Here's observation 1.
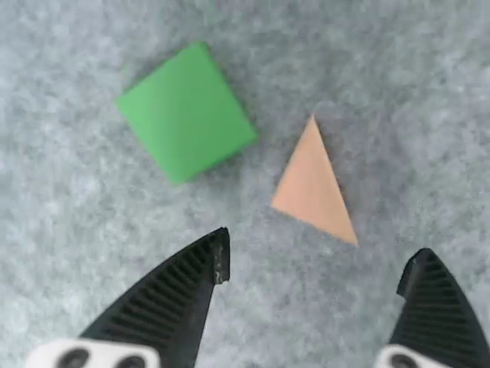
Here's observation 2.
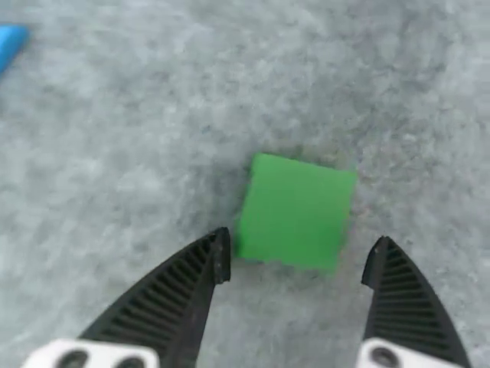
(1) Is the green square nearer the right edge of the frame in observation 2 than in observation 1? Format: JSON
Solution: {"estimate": "yes"}
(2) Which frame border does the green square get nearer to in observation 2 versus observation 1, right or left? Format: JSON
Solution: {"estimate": "right"}
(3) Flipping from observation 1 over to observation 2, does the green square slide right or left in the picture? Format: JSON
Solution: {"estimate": "right"}
